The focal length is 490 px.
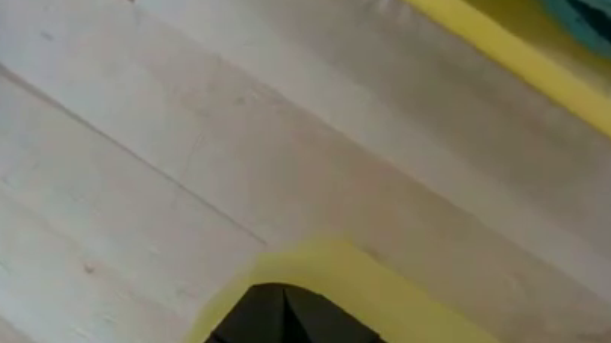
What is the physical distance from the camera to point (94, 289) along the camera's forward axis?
0.586 feet

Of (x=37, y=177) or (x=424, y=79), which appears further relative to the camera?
(x=37, y=177)

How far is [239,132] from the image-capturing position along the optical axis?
0.534 ft

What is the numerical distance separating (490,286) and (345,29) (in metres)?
0.090

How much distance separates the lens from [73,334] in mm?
183

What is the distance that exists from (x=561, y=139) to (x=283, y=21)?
0.286 ft

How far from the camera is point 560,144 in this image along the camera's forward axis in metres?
0.151

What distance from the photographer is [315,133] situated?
0.160 meters

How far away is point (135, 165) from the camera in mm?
169

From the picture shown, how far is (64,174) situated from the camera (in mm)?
174

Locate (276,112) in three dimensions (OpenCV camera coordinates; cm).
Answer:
(-1.0, -1.9, 16.0)

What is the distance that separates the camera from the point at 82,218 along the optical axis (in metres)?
0.175

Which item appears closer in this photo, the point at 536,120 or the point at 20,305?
the point at 536,120

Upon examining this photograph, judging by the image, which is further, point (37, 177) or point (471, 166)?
point (37, 177)

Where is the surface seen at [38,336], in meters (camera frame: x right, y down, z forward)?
(-0.110, 0.068, 0.186)

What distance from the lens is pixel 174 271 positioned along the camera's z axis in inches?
6.81

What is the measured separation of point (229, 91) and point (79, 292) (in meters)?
0.098

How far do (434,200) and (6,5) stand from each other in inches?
6.35

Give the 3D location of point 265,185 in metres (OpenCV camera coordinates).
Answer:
(-0.014, 0.005, 0.164)

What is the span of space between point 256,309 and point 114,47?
118 millimetres
